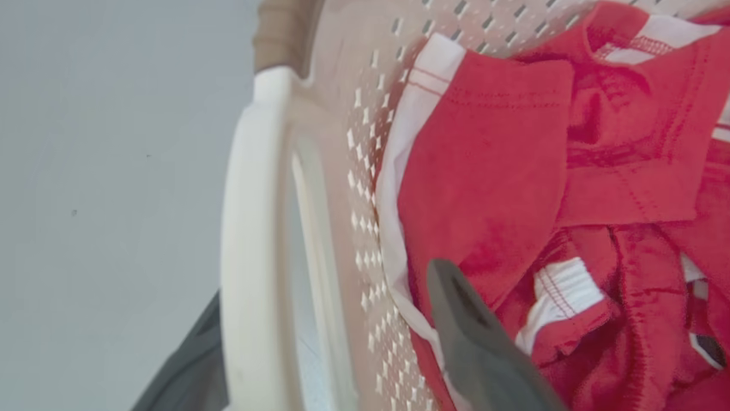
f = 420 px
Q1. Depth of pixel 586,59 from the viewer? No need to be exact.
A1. 15cm

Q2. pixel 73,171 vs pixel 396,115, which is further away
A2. pixel 73,171

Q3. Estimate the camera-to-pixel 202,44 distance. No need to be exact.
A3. 21cm

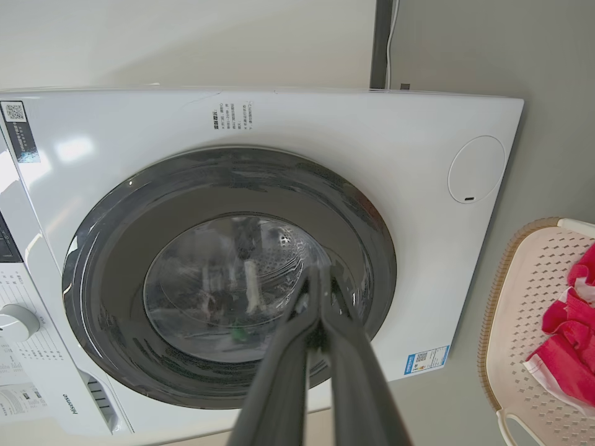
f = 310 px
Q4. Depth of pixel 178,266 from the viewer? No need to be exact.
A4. 46cm

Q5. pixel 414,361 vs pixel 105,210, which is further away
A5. pixel 414,361

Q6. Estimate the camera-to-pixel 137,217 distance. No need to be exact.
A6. 39cm

